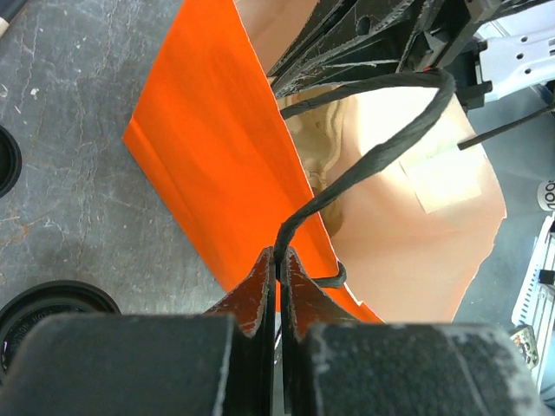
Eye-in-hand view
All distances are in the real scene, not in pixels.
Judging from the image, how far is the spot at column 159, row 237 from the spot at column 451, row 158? 29.6 cm
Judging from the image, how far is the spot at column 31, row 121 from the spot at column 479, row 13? 37.6 cm
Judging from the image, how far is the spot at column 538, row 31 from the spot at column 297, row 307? 44.6 cm
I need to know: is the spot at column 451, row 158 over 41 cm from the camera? no
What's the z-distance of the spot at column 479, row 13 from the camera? 13.0 cm
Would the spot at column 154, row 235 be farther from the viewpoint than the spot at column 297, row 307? yes
